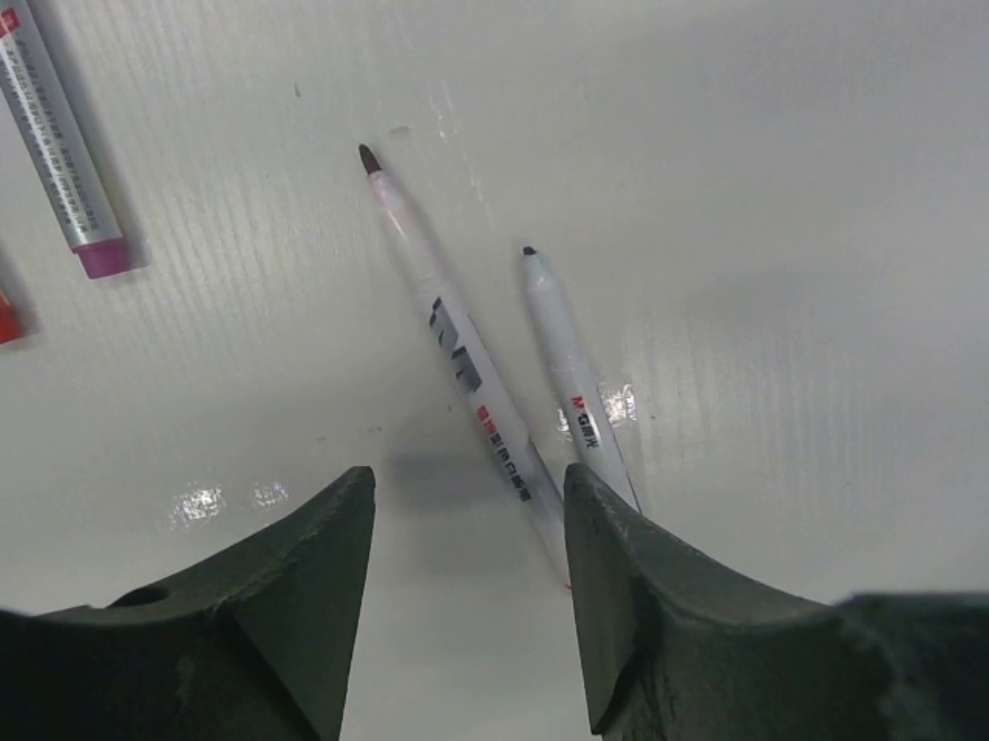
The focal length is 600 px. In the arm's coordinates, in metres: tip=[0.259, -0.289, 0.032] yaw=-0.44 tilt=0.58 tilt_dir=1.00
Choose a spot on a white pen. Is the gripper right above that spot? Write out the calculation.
White pen: at (572, 374)
Where the gripper would land: (466, 453)
Offset right in the picture ~ 0.027 m
Offset up in the picture ~ 0.024 m
Picture right, in the arm's axes = (cos(yaw), sin(yaw)) = (cos(-0.44), sin(-0.44)) = (0.905, -0.426)
Picture up, in the arm's axes = (-sin(yaw), cos(yaw)) = (0.426, 0.905)
Move = offset right * picture right + offset up * picture up = 0.027 * (0.905, -0.426) + 0.024 * (0.426, 0.905) = (0.035, 0.010) m
Goal = tip + move = (0.259, -0.289) + (0.035, 0.010) = (0.294, -0.279) m
Distance to move = sqrt(0.035**2 + 0.010**2) = 0.036 m
Lined up (within 0.02 m)? 0.036 >= 0.02, so no
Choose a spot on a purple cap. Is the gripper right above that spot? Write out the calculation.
Purple cap: at (104, 258)
Where the gripper would land: (466, 453)
Offset right in the picture ~ -0.081 m
Offset up in the picture ~ 0.052 m
Picture right, in the arm's axes = (cos(yaw), sin(yaw)) = (cos(-0.44), sin(-0.44)) = (0.905, -0.426)
Picture up, in the arm's axes = (-sin(yaw), cos(yaw)) = (0.426, 0.905)
Move = offset right * picture right + offset up * picture up = -0.081 * (0.905, -0.426) + 0.052 * (0.426, 0.905) = (-0.051, 0.082) m
Goal = tip + move = (0.259, -0.289) + (-0.051, 0.082) = (0.208, -0.207) m
Distance to move = sqrt((-0.051)**2 + 0.082**2) = 0.097 m
Lined up (within 0.02 m)? 0.097 >= 0.02, so no
